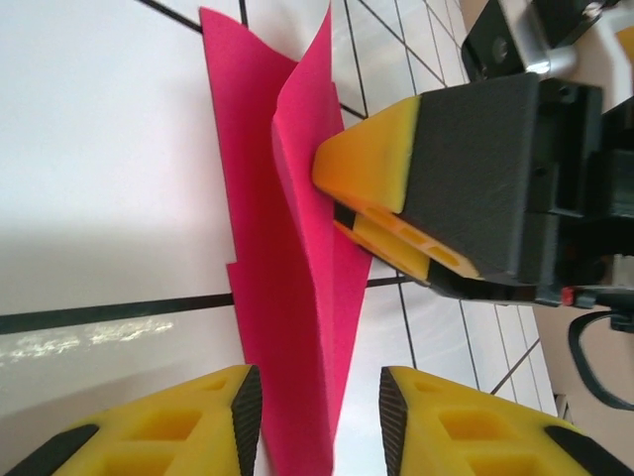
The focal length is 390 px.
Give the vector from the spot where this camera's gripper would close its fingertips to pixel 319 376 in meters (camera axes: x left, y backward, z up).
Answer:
(0.000, -0.037, -0.011)

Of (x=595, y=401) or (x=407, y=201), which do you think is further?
(x=595, y=401)

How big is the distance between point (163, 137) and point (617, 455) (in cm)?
72.2

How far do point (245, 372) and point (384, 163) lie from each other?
6.9 centimetres

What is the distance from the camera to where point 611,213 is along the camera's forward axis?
0.342 ft

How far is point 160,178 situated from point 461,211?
0.288ft

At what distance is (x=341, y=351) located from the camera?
167mm

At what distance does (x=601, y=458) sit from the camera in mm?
55

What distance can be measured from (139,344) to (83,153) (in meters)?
0.052

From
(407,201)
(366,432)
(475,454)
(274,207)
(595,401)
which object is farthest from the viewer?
(595,401)

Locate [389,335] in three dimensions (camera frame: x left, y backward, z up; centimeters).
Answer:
(-3.9, -20.5, -5.0)

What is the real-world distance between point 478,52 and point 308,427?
17.3 cm

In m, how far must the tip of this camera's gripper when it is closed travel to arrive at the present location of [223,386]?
0.025

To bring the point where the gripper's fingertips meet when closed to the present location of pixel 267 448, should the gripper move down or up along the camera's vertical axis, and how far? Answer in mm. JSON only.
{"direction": "down", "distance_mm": 34}

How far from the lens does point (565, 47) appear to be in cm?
14.9

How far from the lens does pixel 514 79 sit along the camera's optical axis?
110mm

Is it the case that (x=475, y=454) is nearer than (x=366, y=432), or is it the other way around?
(x=475, y=454)

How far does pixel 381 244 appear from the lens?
17.5cm

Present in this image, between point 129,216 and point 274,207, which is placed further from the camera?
point 274,207

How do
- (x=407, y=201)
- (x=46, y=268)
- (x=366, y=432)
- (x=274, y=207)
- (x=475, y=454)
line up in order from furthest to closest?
(x=366, y=432)
(x=274, y=207)
(x=407, y=201)
(x=46, y=268)
(x=475, y=454)

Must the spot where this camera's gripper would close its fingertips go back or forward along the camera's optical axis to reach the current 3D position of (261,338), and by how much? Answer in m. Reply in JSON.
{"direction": "forward", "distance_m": 0.038}

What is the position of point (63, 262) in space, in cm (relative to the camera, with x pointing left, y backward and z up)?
(5.9, -9.2, -0.5)

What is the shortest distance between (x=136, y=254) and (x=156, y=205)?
0.054 ft

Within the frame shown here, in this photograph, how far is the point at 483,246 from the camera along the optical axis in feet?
0.348

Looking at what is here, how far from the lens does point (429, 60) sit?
39.2 cm

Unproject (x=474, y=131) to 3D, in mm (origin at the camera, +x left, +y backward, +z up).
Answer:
(-45, -110, 31)

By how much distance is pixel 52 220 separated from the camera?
0.092 metres
